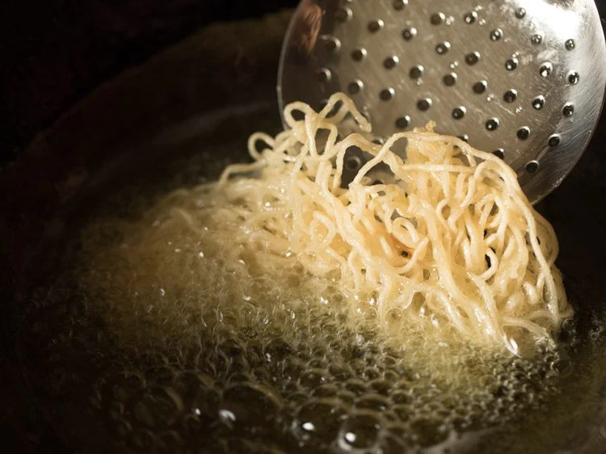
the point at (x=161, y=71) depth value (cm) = 43.6
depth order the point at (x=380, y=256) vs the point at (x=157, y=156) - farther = point at (x=157, y=156)
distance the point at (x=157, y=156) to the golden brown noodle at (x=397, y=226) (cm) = 12.7
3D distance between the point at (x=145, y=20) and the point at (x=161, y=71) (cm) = 2.4
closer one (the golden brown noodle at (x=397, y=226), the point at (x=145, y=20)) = golden brown noodle at (x=397, y=226)
